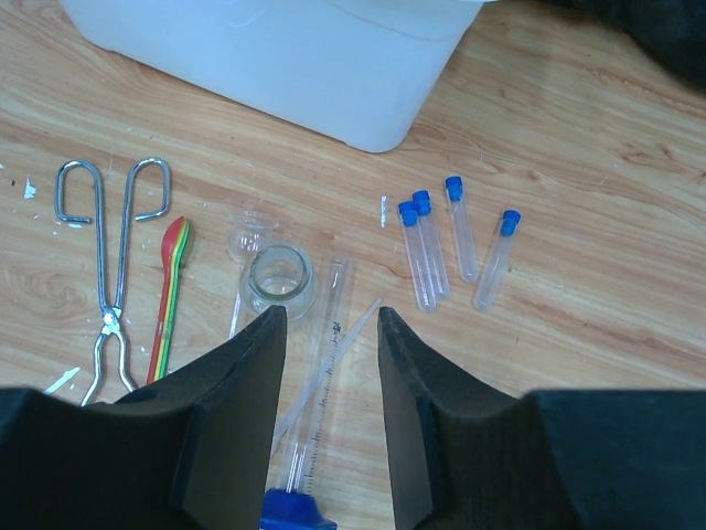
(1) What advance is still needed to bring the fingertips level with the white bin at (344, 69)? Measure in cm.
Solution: 17 centimeters
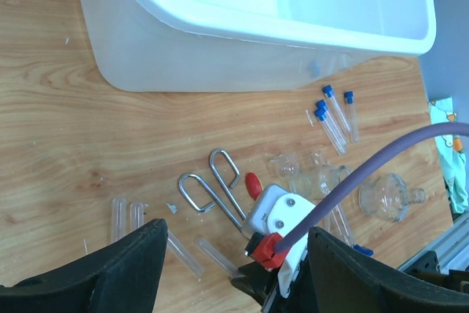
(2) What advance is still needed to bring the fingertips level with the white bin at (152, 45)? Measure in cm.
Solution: 13 centimeters
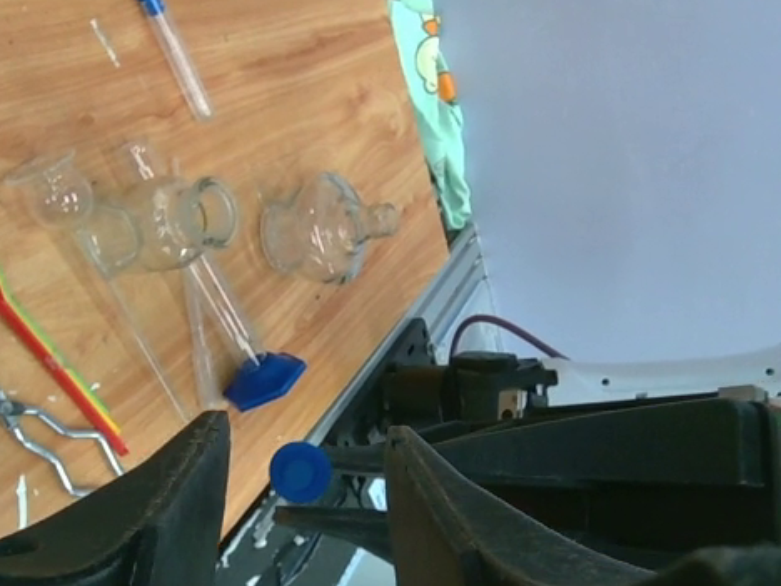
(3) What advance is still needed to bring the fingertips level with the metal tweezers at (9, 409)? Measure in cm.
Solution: 9 centimeters
